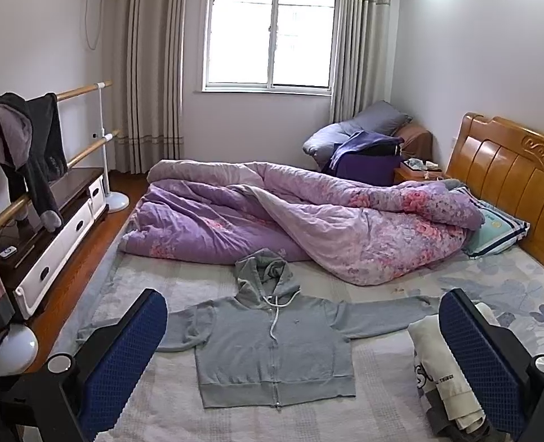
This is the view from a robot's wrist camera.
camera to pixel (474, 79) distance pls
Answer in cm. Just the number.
200.6
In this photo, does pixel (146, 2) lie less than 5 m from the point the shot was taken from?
Yes
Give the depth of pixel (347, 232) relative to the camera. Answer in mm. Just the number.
1402
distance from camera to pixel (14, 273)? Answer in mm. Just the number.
1421
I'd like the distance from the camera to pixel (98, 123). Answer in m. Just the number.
2.787
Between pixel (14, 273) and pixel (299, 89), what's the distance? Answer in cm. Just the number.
306.4
